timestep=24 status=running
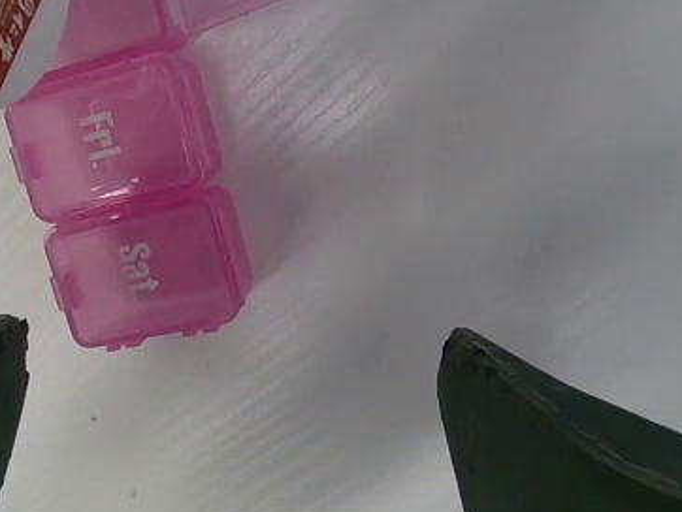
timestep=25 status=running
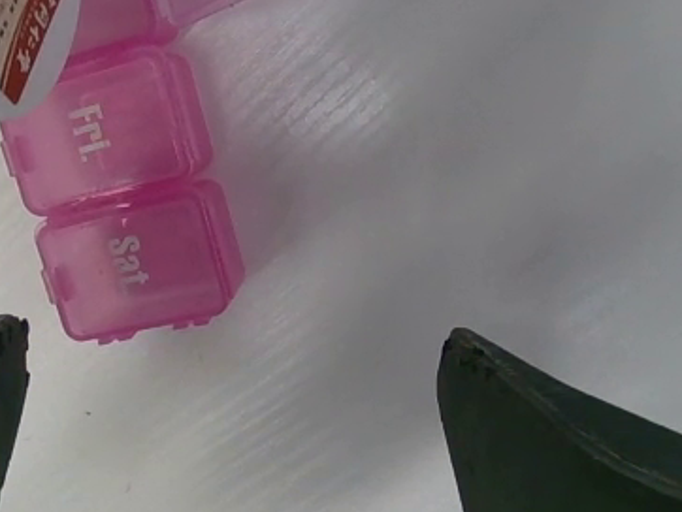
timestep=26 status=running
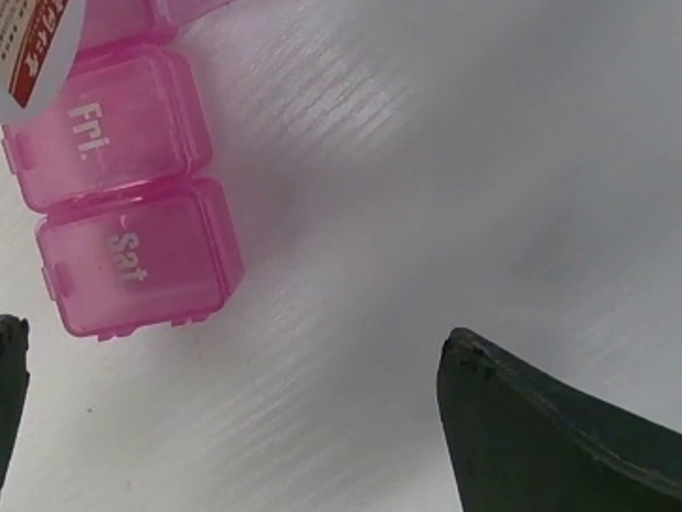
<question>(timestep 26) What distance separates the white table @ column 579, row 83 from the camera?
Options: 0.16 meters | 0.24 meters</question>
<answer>0.16 meters</answer>
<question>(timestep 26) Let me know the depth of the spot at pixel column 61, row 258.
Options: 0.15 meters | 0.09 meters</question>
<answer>0.15 meters</answer>
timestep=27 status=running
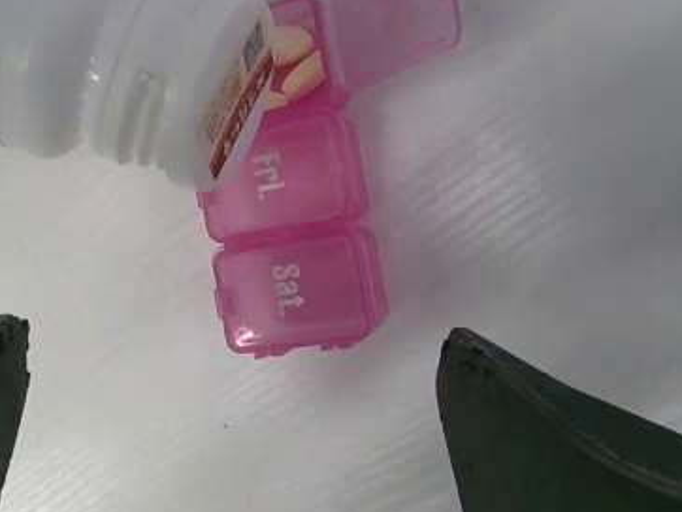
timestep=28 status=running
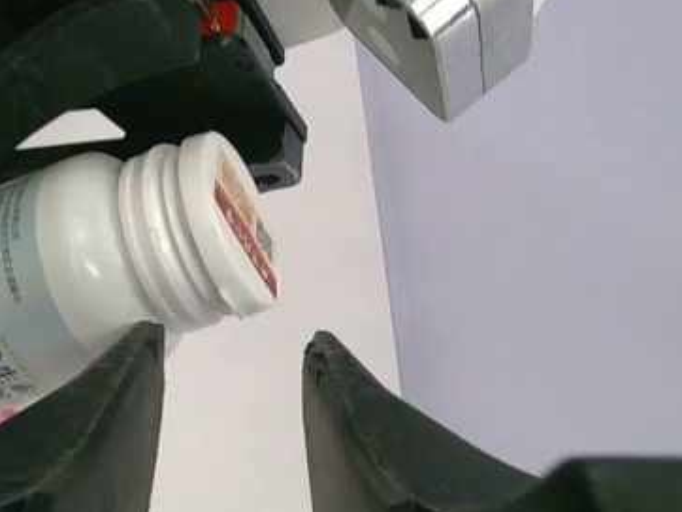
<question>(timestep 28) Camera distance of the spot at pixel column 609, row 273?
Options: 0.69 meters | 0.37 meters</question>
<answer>0.69 meters</answer>
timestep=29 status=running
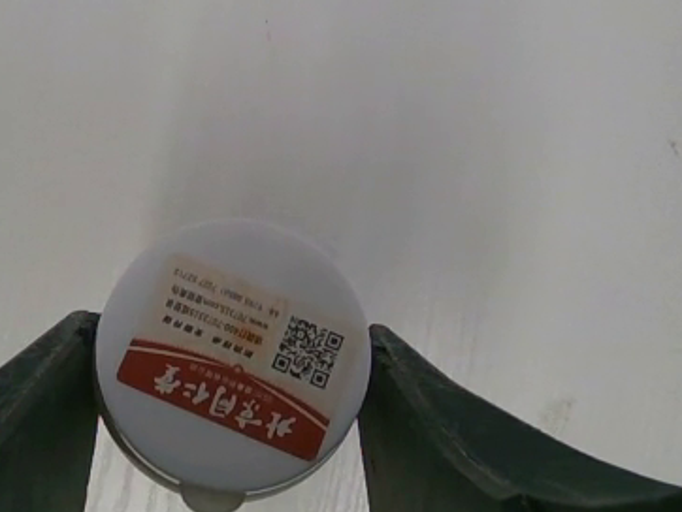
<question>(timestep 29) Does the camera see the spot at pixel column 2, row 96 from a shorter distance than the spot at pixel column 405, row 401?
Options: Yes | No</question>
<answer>No</answer>
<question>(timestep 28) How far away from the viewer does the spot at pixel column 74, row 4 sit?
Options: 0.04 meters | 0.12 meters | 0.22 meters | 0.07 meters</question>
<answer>0.12 meters</answer>
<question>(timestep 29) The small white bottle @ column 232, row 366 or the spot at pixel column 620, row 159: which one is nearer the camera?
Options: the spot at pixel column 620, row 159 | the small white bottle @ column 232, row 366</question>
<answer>the small white bottle @ column 232, row 366</answer>
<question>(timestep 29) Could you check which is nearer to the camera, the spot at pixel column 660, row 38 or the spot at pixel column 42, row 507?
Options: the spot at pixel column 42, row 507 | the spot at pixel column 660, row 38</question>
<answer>the spot at pixel column 42, row 507</answer>
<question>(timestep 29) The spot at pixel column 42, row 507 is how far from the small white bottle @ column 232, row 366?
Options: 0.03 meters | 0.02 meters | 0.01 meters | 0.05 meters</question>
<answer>0.03 meters</answer>
